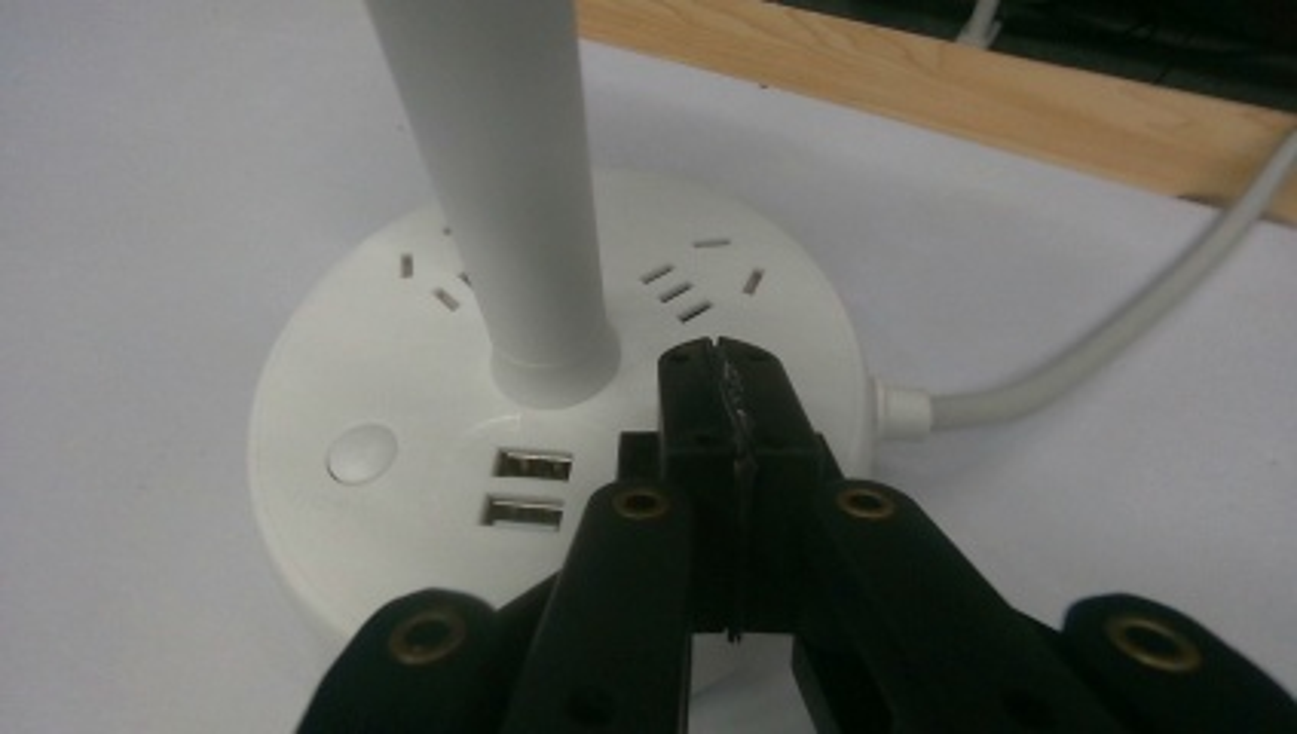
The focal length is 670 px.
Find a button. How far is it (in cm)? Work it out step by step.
Position in the image: (362, 454)
Opposite edges: (328, 455), (396, 455)
Apparent size = 396 − 328 = 68 px
Physical size ≈ 1.2 cm
Distance = focal length × physical size ÷ apparent size = 670 × 1.2 ÷ 68 = 11.8 cm
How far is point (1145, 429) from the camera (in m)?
0.14
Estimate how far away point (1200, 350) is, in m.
0.16
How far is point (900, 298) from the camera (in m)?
0.17
